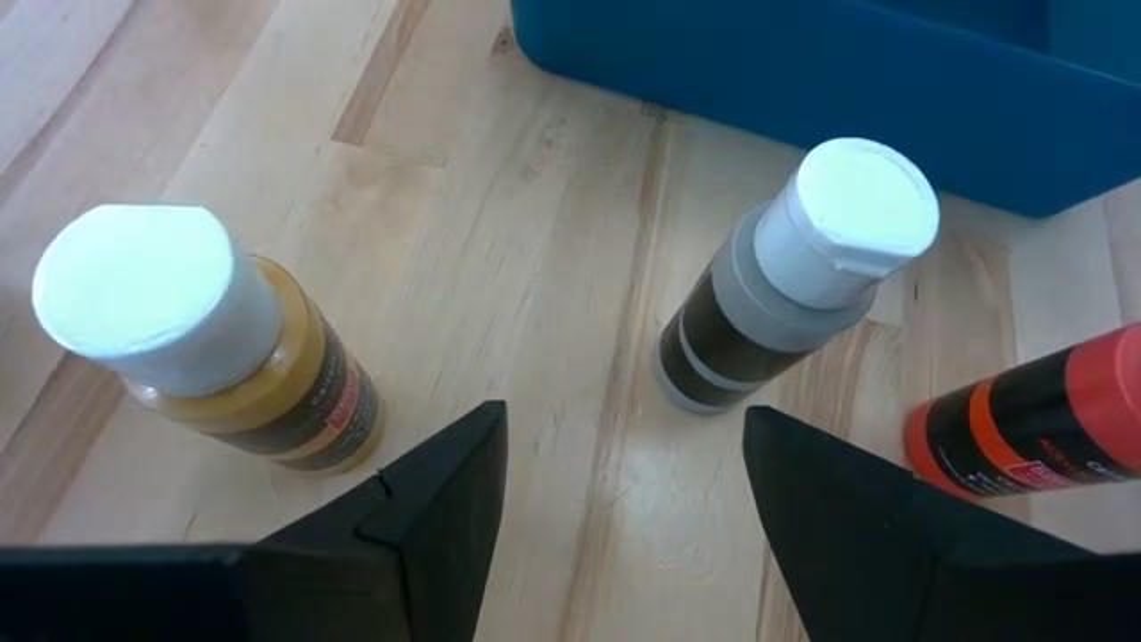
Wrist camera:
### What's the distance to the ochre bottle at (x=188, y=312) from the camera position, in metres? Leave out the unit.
0.082

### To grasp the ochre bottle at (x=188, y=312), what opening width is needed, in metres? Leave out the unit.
0.033

